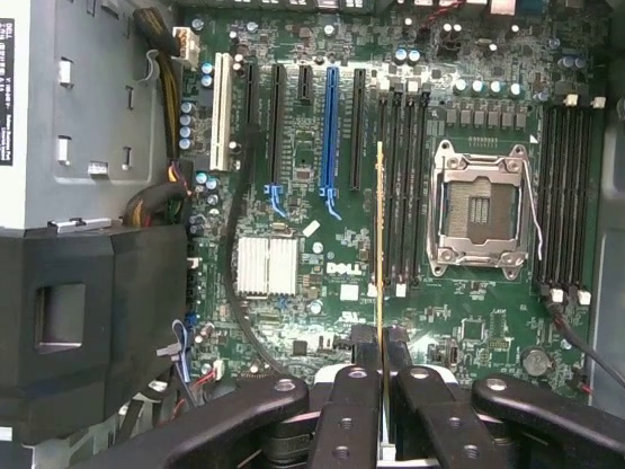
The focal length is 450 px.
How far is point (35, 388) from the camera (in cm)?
20.5
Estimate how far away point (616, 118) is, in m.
0.326
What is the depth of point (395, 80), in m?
0.333
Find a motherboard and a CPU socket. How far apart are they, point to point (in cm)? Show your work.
Motherboard: at (476, 103), depth ≈ 33.5 cm
CPU socket: at (479, 204), depth ≈ 33.5 cm
Offset across the image ≈ 7.7 cm
Depth offset = 33.5 − 33.5 = 0.0 cm
Distance = √(offset across the image² + depth offset²) = √(7.7² + 0.0²) = 7.7 cm
